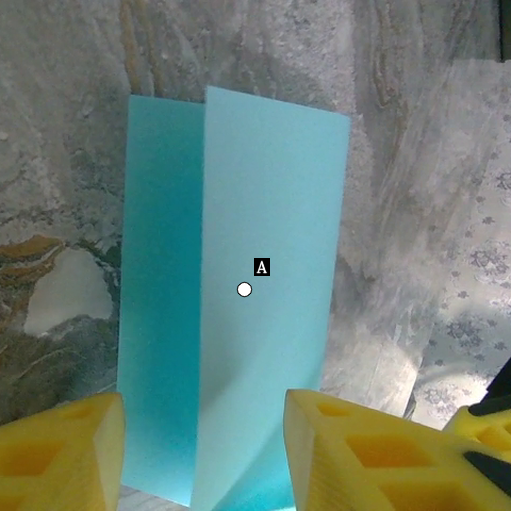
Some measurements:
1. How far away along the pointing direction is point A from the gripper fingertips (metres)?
0.019 m.
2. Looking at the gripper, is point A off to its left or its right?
Right.
